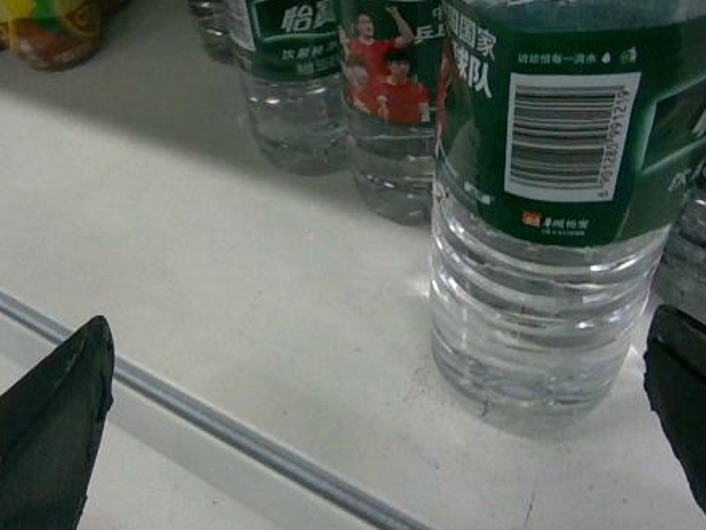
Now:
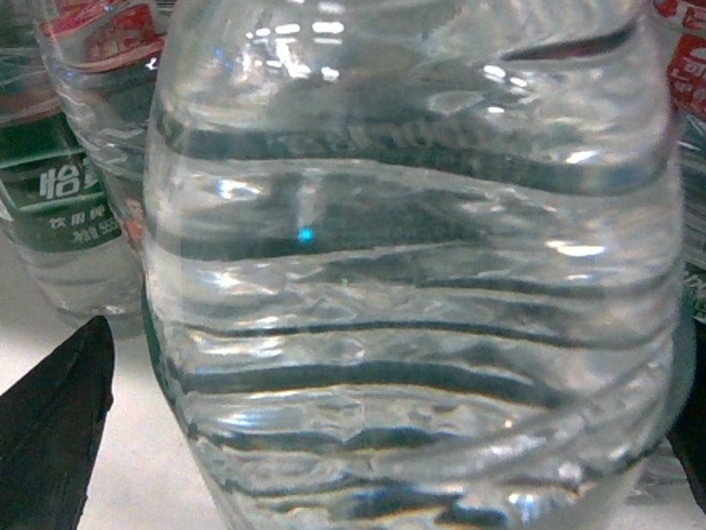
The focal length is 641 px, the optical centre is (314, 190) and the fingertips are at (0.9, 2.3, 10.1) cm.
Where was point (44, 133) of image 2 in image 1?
out of view
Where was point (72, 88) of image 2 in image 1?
out of view
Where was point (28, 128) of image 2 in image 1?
out of view
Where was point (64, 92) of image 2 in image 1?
out of view
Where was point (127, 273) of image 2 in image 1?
[327, 109]
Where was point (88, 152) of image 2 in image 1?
out of view
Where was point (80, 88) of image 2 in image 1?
out of view
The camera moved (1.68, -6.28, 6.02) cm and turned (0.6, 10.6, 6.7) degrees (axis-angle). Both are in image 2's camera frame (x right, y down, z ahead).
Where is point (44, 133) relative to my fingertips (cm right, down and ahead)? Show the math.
Same point in image 1: out of view, so can't triangulate
Depth by eye ≈ 19.0 cm
Right of the camera = (x - centre x) × depth / focal length = (44 - 314) × 19.0 / 641 = -8.0 cm
Down from the camera = (y - centre y) × depth / focal length = (133 - 190) × 19.0 / 641 = -1.7 cm
From the fingertips = (right, down, depth) - fingertips = (-8.0, -1.7, 19.0) - (0.9, 2.3, 10.1) = (-8.9, -4.0, 8.9) cm
Between the fingers? no
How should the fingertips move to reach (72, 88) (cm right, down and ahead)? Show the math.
Same point in image 1: out of view, so can't triangulate
Depth by eye ≈ 15.6 cm
Right of the camera = (x - centre x) × depth / focal length = (72 - 314) × 15.6 / 641 = -5.9 cm
Down from the camera = (y - centre y) × depth / focal length = (88 - 190) × 15.6 / 641 = -2.5 cm
From the fingertips = (right, down, depth) - fingertips = (-5.9, -2.5, 15.6) - (0.9, 2.3, 10.1) = (-6.8, -4.8, 5.5) cm
Between the fingers? no
